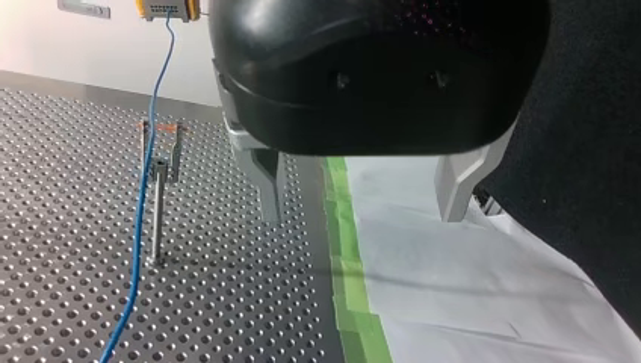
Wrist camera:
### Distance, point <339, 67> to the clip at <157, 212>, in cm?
Straight line: 41.6 cm.

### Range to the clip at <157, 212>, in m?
Roughly 0.457 m.

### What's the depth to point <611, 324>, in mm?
Point <611, 324> sits about 613 mm away.

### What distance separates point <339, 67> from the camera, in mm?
Approximately 79 mm.

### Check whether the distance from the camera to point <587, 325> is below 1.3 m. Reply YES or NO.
YES

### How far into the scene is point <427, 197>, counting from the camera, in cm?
Roughly 76.7 cm from the viewpoint.

